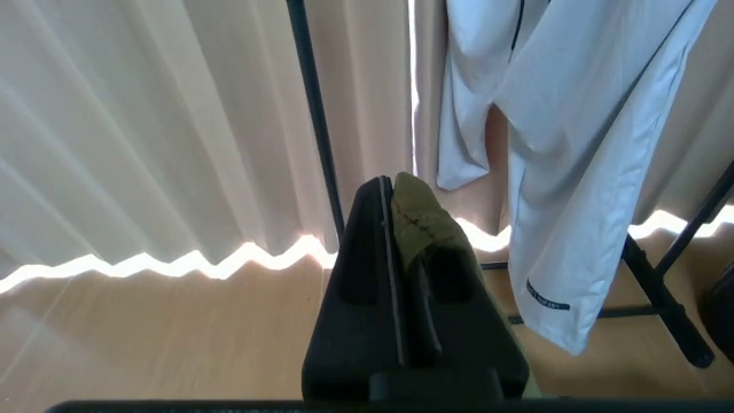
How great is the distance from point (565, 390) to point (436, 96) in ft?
2.28

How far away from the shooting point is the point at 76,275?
46.56 inches

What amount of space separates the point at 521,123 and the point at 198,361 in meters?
0.93

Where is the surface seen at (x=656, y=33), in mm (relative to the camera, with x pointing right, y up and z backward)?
(280, 164, -348)

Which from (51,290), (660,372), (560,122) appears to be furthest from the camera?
(51,290)

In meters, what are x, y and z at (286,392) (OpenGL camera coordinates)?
(-0.174, -0.432, -0.868)

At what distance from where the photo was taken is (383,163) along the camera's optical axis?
897mm

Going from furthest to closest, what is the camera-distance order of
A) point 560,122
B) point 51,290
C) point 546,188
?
point 51,290, point 546,188, point 560,122

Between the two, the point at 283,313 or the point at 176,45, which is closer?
the point at 176,45

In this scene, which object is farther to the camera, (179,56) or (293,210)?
(293,210)

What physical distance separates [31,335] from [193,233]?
1.793ft

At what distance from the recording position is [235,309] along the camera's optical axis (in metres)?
1.05

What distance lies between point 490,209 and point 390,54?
493mm

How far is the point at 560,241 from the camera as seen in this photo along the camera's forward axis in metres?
0.53

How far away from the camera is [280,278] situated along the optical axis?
3.598 ft

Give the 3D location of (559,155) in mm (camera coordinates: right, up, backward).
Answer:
(269, 70, -504)

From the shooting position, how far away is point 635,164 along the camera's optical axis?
1.279ft

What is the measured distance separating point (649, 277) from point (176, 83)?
1.19 m

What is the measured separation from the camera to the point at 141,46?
702mm

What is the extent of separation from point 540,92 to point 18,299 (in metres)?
1.50

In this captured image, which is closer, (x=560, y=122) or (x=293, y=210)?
(x=560, y=122)

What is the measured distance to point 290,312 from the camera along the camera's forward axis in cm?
101.7

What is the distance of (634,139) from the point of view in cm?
37.6
